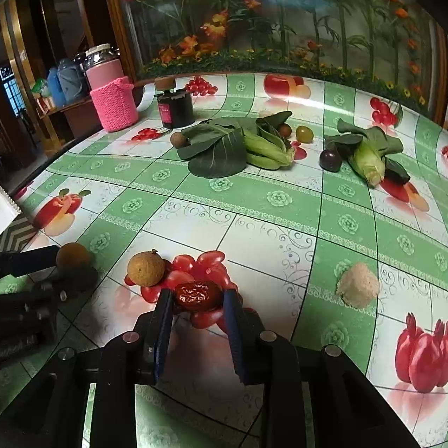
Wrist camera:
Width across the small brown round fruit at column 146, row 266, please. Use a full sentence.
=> From the image, the width of the small brown round fruit at column 146, row 266 is estimated at 2.5 cm.
